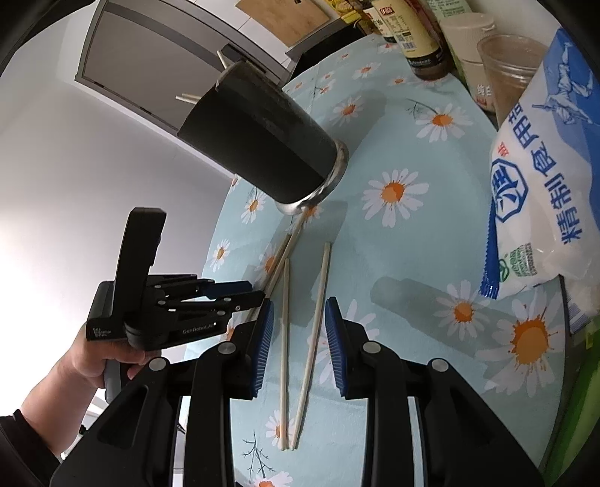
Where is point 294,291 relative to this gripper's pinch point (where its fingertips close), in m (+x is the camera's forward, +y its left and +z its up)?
(0.093, 0.004, -0.005)

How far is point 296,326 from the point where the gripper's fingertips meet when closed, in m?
0.082

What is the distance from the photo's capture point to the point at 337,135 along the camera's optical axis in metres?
0.283

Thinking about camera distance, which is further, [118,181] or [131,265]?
[118,181]

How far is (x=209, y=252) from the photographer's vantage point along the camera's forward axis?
418 mm

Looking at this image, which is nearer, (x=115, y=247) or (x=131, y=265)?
(x=131, y=265)

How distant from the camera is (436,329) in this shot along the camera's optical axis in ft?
0.396

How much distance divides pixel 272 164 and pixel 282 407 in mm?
230

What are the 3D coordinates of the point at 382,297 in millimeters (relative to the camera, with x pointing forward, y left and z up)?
(158, -62, -36)

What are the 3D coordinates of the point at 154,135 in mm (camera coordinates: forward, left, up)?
(1314, 1059, 836)

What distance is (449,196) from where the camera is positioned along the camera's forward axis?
5.75 inches

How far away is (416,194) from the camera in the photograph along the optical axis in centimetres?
16.8

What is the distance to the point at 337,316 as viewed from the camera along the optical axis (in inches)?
4.06

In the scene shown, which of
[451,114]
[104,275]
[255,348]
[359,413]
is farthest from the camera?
[104,275]

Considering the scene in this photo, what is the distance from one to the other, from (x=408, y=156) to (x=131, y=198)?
1564 mm

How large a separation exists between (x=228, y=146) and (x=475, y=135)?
0.229 meters

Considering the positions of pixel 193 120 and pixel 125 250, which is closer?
pixel 125 250

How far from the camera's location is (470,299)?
11.2 centimetres

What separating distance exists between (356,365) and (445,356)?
0.269 feet

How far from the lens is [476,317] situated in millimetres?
104

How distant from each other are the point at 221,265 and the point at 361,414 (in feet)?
0.987

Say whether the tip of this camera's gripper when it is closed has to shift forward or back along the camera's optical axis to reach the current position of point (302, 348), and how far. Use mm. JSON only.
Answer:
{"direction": "forward", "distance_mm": 59}

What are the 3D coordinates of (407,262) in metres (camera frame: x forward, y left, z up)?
(0.155, -0.080, -0.010)

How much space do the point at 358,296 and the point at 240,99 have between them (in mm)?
193

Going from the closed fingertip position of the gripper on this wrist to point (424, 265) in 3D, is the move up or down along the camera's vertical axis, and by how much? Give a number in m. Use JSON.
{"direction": "up", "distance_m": 0.024}

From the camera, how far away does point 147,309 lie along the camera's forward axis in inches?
5.89

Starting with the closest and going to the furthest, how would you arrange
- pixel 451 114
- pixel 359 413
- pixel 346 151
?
pixel 359 413, pixel 451 114, pixel 346 151
